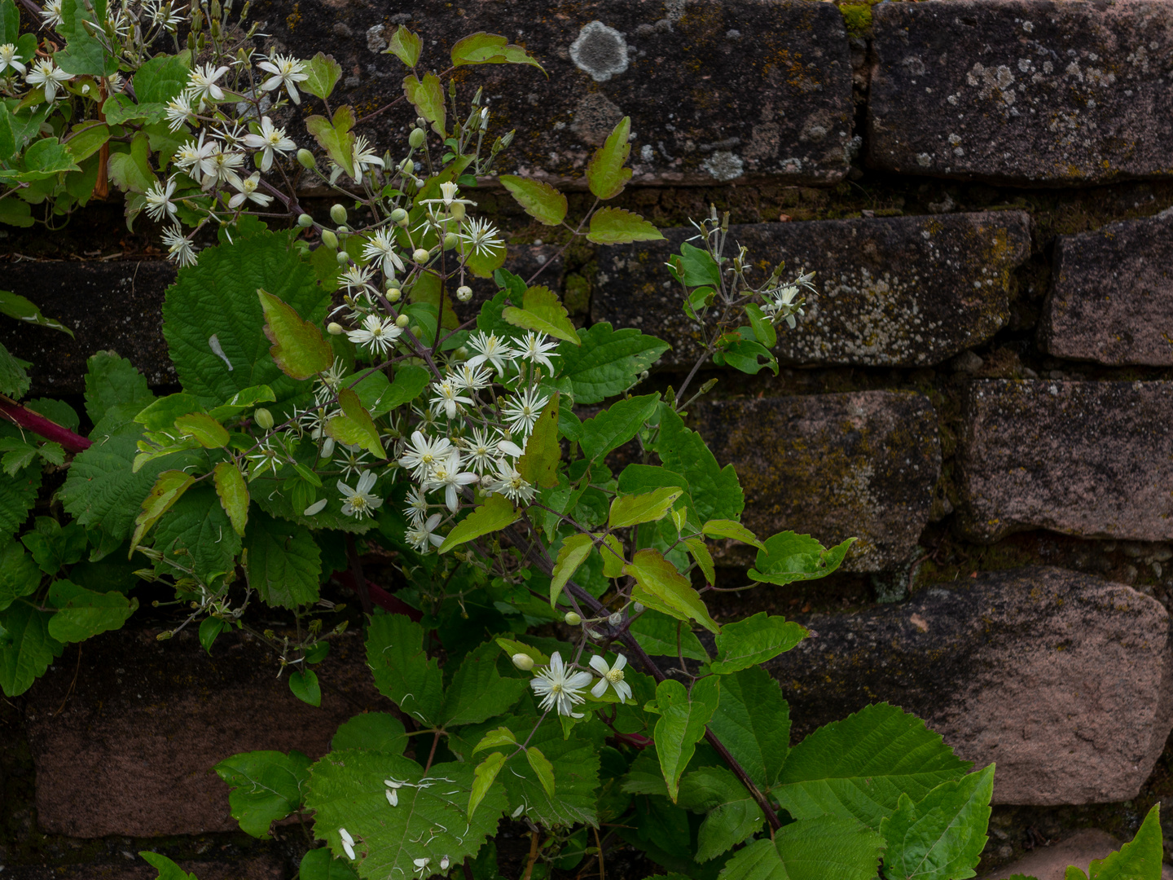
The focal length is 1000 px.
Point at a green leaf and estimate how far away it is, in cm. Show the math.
Location: (866, 765)
Endpoints: (775, 789), (951, 749)
Apparent span = √((951 - 775)² + (789 - 749)²) = 180 px
Physical span ≈ 6.8 cm
Distance = focal length · physical span / apparent span = 1000 · 6.8 / 180 = 37.8 cm
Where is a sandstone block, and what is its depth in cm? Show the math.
Location: (852, 282)
Endpoints: (595, 296), (1010, 279)
Apparent span = √((1010 - 595)² + (296 - 279)²) = 415 px
Physical span ≈ 19.0 cm
Distance = focal length · physical span / apparent span = 1000 · 19.0 / 415 = 45.8 cm
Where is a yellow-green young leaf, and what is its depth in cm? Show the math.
Location: (490, 52)
Endpoints: (452, 47), (544, 69)
Apparent span = √((544 - 452)² + (69 - 47)²) = 95 px
Physical span ≈ 3.3 cm
Distance = focal length · physical span / apparent span = 1000 · 3.3 / 95 = 34.7 cm
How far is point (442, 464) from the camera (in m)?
0.307
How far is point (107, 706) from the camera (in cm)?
45.1
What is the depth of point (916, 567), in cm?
47.3
